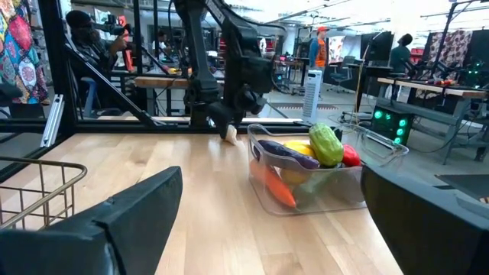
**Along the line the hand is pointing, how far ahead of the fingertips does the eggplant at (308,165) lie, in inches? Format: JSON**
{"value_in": 9.4}

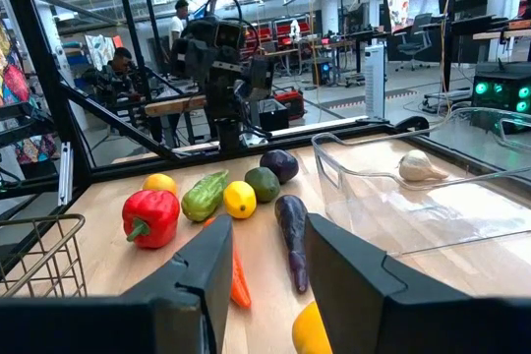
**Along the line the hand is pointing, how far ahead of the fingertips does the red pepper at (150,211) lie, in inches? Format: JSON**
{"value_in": 11.0}

